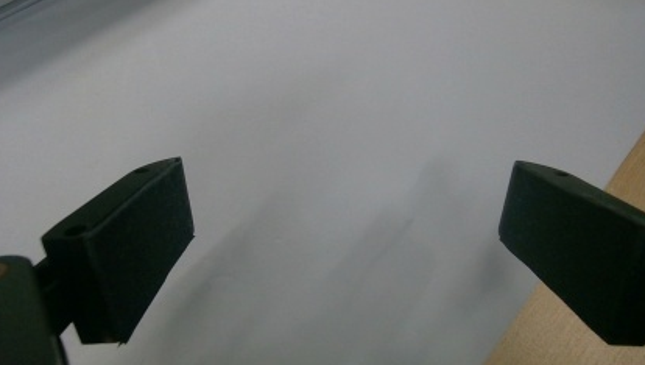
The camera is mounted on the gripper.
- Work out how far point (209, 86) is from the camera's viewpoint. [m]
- 0.147 meters
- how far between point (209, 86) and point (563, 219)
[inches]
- 5.3 inches
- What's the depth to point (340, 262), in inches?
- 4.6 inches
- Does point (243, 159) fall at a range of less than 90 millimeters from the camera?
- no
